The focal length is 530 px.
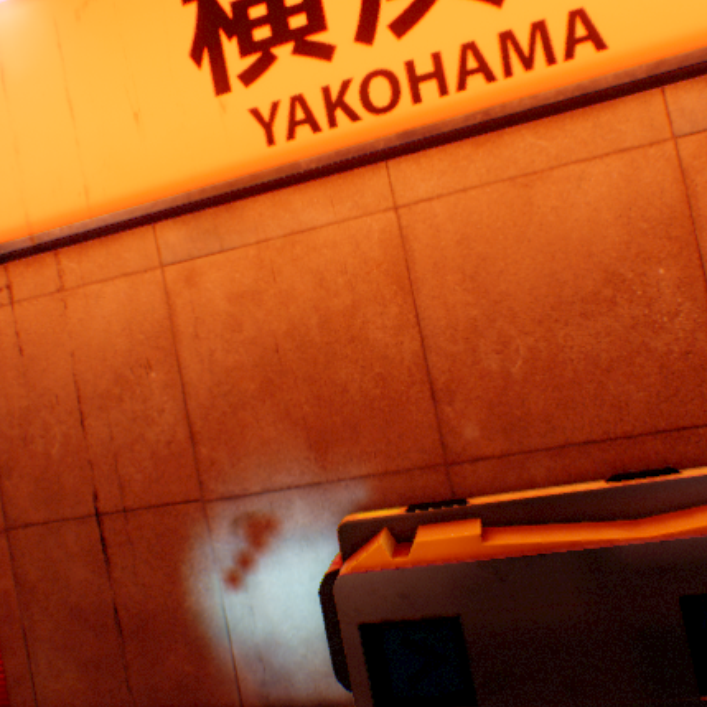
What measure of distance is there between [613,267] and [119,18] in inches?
127

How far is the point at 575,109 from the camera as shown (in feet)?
8.90

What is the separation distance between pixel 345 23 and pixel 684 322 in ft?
7.92

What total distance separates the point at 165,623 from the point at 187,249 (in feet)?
7.78

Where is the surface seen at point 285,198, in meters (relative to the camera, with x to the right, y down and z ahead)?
(-0.40, -0.94, 3.13)

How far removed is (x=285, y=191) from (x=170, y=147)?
2.37 feet

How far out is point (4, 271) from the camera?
3603mm

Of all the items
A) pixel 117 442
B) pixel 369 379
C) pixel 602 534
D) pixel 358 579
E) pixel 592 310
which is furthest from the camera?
pixel 117 442

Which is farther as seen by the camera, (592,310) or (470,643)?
(592,310)

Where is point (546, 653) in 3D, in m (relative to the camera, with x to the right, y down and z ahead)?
(0.82, 1.26, 2.30)

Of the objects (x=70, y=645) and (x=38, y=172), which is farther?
(x=70, y=645)

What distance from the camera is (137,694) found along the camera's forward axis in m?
3.55

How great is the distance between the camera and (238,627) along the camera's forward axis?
11.0 feet

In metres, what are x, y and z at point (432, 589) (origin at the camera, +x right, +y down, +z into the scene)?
(0.35, 1.03, 2.39)

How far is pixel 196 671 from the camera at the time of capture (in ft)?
11.3

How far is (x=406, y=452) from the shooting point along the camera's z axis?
306 cm

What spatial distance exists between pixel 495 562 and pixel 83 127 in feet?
11.0

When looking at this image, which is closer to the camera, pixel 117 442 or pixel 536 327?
pixel 536 327

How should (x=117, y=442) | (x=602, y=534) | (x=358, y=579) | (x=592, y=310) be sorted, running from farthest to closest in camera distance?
(x=117, y=442) → (x=592, y=310) → (x=358, y=579) → (x=602, y=534)

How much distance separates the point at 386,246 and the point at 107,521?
2.52 metres

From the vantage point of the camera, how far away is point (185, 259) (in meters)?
3.30

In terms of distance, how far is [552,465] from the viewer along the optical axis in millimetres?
2889

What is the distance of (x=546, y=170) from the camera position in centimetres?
280
